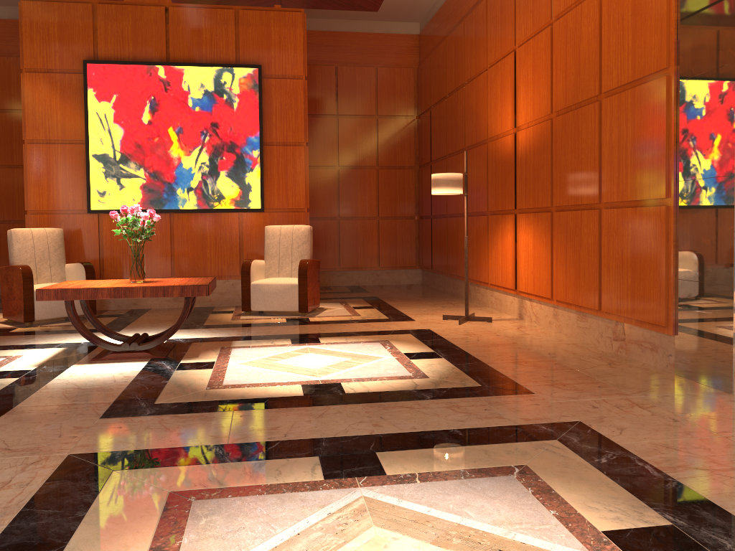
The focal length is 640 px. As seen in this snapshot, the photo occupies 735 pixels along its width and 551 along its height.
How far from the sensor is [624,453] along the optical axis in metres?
2.59

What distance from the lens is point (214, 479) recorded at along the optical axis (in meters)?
2.38

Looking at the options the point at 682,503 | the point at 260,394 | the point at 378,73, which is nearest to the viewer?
the point at 682,503

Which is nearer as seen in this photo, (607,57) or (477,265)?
(607,57)

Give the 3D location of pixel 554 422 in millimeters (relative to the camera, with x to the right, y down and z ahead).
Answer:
(884, 817, 3006)

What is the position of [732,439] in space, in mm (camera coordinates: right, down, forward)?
(1577, 819, 2749)

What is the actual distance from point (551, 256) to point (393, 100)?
529 centimetres

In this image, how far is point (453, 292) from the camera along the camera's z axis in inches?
338

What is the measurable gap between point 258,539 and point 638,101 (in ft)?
11.9

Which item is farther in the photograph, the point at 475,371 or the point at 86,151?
the point at 86,151

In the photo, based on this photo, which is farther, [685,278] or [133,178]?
[133,178]

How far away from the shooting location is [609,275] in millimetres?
4598

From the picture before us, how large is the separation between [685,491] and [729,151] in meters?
2.03

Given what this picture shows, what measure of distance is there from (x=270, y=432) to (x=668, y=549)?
67.1 inches

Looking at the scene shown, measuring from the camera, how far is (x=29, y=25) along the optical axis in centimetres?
717

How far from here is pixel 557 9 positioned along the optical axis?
17.5ft

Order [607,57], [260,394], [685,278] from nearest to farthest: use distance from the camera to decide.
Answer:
[260,394] < [685,278] < [607,57]

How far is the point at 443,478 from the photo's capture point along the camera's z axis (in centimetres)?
237

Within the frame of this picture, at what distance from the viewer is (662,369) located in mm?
4069

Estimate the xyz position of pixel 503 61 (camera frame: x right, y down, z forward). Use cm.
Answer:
(139, -194, 652)

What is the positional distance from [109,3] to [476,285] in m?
5.38

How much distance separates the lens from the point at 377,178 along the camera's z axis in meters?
10.1

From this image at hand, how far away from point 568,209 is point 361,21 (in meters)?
6.02
